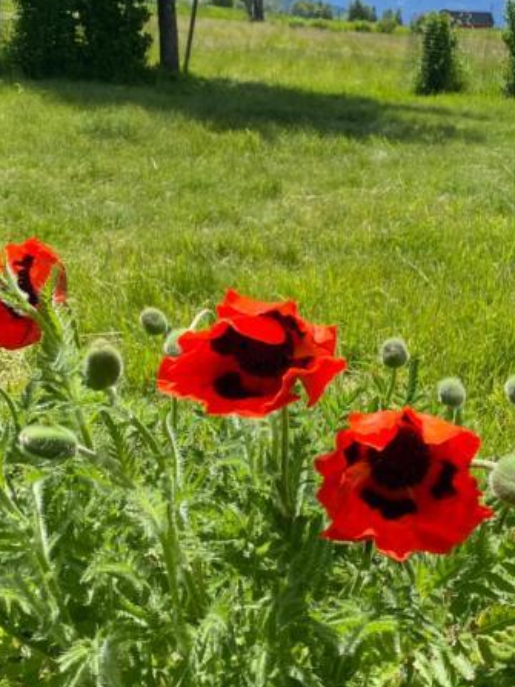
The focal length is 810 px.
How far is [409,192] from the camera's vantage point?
5.89 metres

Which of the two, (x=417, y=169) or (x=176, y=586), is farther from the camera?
(x=417, y=169)

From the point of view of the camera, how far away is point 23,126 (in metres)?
8.00

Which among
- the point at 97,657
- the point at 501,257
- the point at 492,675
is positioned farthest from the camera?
the point at 501,257

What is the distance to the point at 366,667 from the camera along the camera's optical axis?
1.19 m

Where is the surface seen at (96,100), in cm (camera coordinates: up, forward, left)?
(313, 1028, 207)

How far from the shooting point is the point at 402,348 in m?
1.25

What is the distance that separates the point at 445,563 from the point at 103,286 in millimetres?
2815

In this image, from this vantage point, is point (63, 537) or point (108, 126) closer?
point (63, 537)

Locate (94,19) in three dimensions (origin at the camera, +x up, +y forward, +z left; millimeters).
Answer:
(5321, 12978, 2670)

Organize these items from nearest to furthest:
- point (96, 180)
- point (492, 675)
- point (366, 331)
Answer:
point (492, 675) → point (366, 331) → point (96, 180)

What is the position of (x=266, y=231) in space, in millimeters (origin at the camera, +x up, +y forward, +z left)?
(681, 4827, -58)

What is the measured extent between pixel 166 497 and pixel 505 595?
19.0 inches

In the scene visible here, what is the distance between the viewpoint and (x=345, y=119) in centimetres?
1000

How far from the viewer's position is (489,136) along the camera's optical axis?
917cm

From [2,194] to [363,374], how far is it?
138 inches

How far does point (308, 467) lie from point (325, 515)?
9 cm

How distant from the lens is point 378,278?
12.8ft

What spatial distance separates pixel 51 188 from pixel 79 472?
4897 mm

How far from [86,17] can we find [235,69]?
3785mm

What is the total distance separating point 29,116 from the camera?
8.79 m

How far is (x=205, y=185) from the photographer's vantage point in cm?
606

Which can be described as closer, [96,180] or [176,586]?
[176,586]
